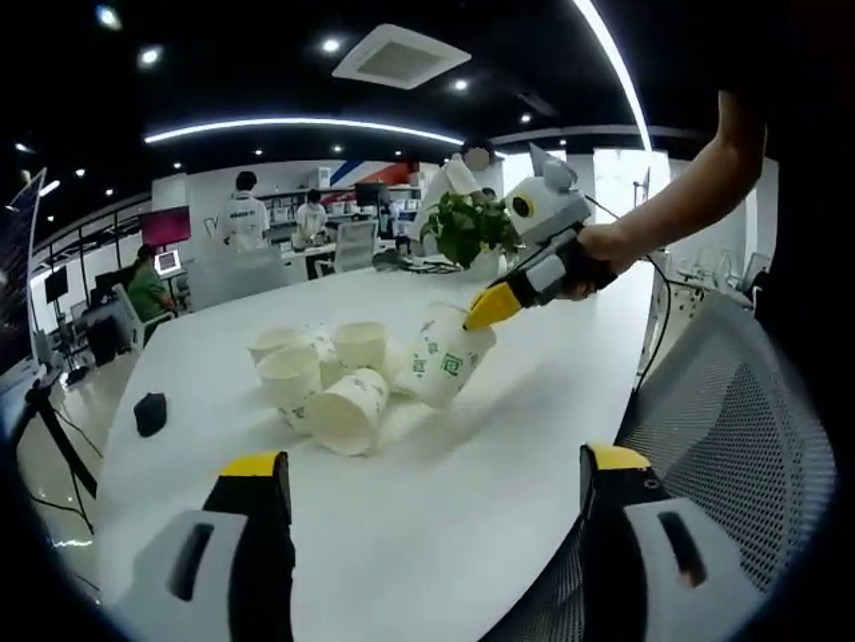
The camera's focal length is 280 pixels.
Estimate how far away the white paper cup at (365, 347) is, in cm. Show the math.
Real size ≈ 5.9 cm
Endpoints: (335, 347), (385, 347)
Size in pixels = 385 − 335 = 50 px
Depth = focal length × real size ÷ size in pixels = 280 × 5.9 ÷ 50 = 33.0 cm
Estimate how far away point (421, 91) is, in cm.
297.2
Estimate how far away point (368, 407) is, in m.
0.25
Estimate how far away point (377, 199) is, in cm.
405.1
